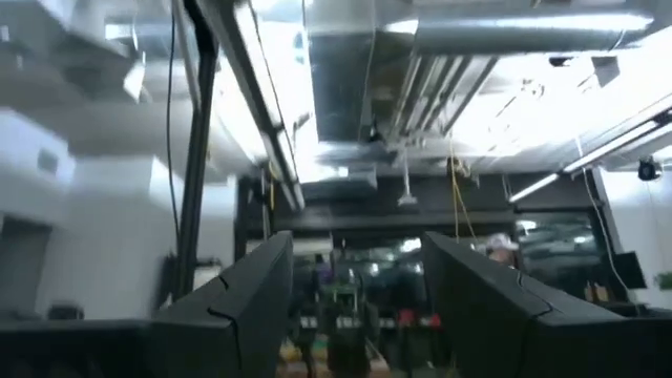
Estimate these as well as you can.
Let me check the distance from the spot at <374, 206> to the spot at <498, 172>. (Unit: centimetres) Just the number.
161.3
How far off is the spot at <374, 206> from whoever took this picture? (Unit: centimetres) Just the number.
444.6
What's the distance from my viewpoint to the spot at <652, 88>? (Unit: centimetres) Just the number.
273.7
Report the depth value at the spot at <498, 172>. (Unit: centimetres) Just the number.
429.0
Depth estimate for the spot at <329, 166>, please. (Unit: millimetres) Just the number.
3747
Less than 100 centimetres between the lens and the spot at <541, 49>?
Nope
